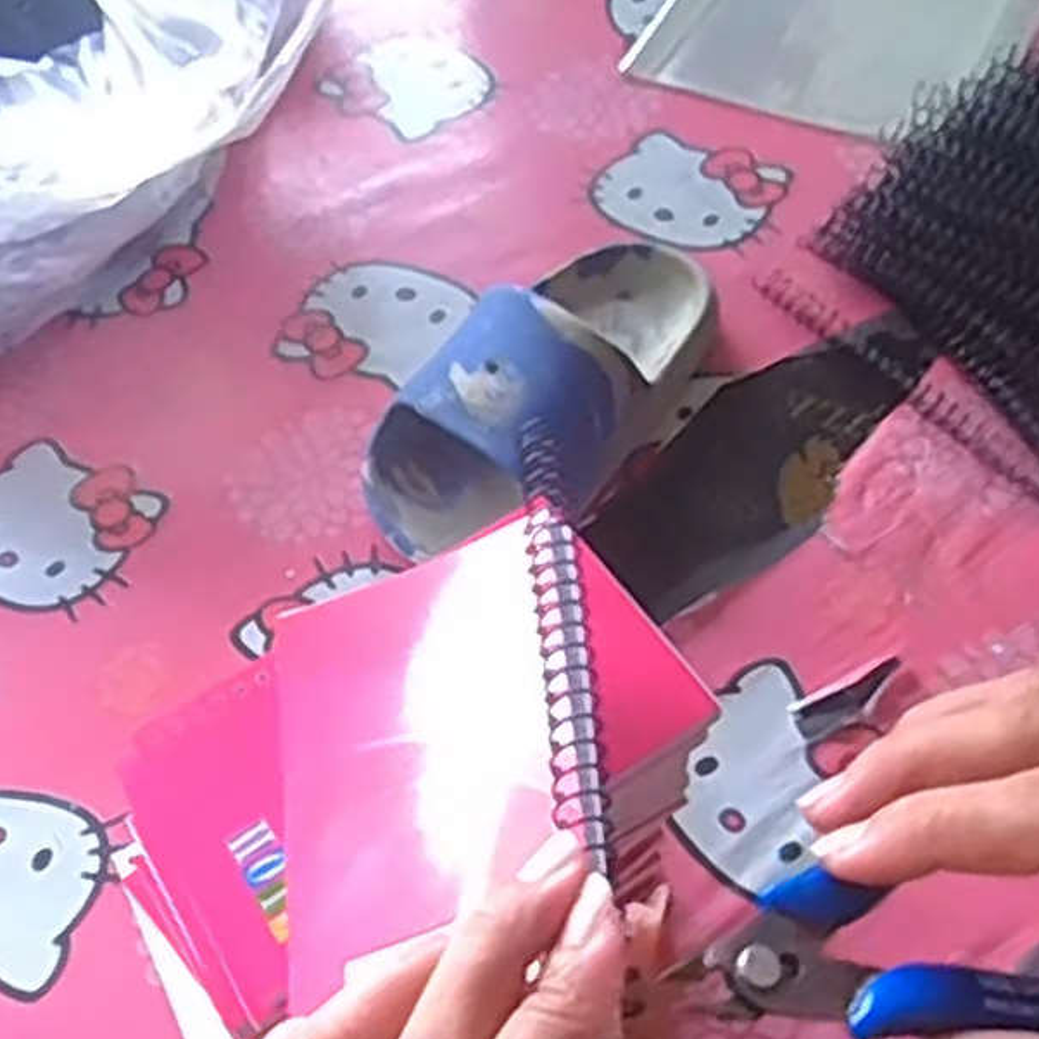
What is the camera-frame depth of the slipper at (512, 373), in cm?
47.4
